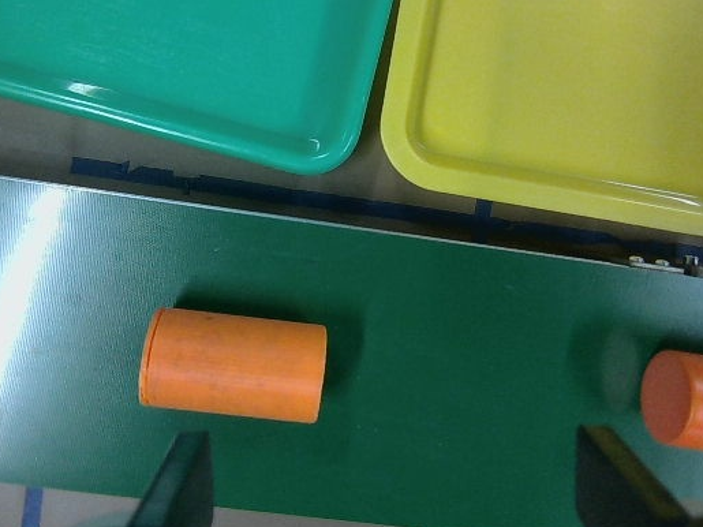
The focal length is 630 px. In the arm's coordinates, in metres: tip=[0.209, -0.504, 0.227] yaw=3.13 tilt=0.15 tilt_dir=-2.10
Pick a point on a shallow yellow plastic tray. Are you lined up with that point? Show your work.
Shallow yellow plastic tray: pixel (583, 63)
Going straight down, the gripper lands at: (344, 337)
Error right in the image ≈ 0.152 m
Error up in the image ≈ 0.154 m
Image right, in the arm's axes = (cos(yaw), sin(yaw)) = (cos(3.13), sin(3.13)) = (-1.000, 0.012)
Image up, in the arm's axes = (-sin(yaw), cos(yaw)) = (-0.012, -1.000)
Move = error right · image right + error up · image up = 0.152 · (-1.000, 0.012) + 0.154 · (-0.012, -1.000) = (-0.154, -0.152) m
Target = tip + move = (0.209, -0.504) + (-0.154, -0.152) = (0.055, -0.656) m
Distance to move = √((-0.154)² + (-0.152)²) = 0.216 m
Lined up (within 0.02 m)? 0.216 ≥ 0.02, so no
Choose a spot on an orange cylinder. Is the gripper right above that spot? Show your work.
Orange cylinder: pixel (208, 361)
Going straight down, the gripper lands at: (344, 337)
Error right in the image ≈ -0.064 m
Error up in the image ≈ -0.003 m
Image right, in the arm's axes = (cos(yaw), sin(yaw)) = (cos(3.13), sin(3.13)) = (-1.000, 0.012)
Image up, in the arm's axes = (-sin(yaw), cos(yaw)) = (-0.012, -1.000)
Move = error right · image right + error up · image up = -0.064 · (-1.000, 0.012) + (-0.003) · (-0.012, -1.000) = (0.064, 0.002) m
Target = tip + move = (0.209, -0.504) + (0.064, 0.002) = (0.273, -0.502) m
Distance to move = √(0.064² + 0.002²) = 0.064 m
Lined up (within 0.02 m)? 0.064 ≥ 0.02, so no
